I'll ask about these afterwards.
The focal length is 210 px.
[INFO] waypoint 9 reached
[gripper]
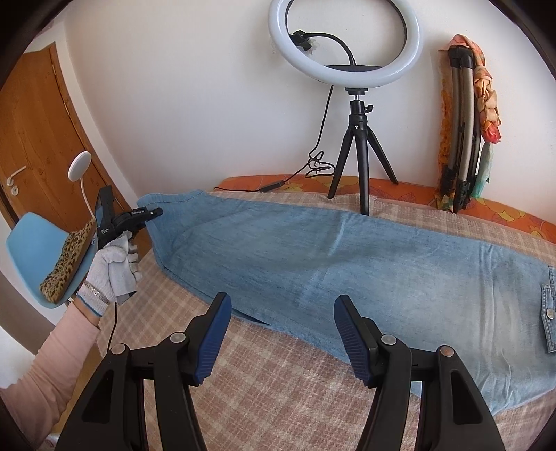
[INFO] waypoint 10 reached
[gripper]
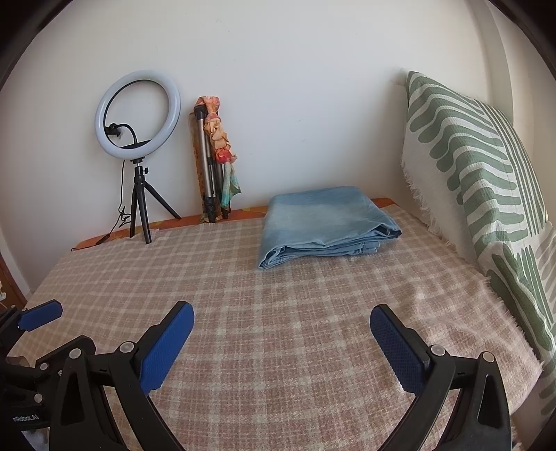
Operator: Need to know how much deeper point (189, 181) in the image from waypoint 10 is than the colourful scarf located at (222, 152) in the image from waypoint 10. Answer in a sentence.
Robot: The offset in depth of point (189, 181) in the image from waypoint 10 relative to the colourful scarf located at (222, 152) in the image from waypoint 10 is 91 mm.
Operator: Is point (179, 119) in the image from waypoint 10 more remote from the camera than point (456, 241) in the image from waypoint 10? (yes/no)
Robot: Yes.
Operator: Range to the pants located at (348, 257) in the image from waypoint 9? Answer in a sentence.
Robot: The camera sees the pants located at (348, 257) in the image from waypoint 9 at a depth of 300 mm.
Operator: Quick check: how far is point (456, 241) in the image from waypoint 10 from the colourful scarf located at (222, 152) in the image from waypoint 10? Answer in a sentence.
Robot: The segment joining point (456, 241) in the image from waypoint 10 and the colourful scarf located at (222, 152) in the image from waypoint 10 has a length of 568 mm.
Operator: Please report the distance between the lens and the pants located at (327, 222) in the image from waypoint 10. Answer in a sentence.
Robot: The pants located at (327, 222) in the image from waypoint 10 sits 411 mm from the camera.
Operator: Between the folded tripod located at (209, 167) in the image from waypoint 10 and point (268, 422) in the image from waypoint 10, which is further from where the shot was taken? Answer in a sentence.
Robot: For point (268, 422) in the image from waypoint 10 versus the folded tripod located at (209, 167) in the image from waypoint 10, the deeper object is the folded tripod located at (209, 167) in the image from waypoint 10.
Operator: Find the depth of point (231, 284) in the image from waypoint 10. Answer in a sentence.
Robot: From where the picture was taken, point (231, 284) in the image from waypoint 10 is about 331 mm away.
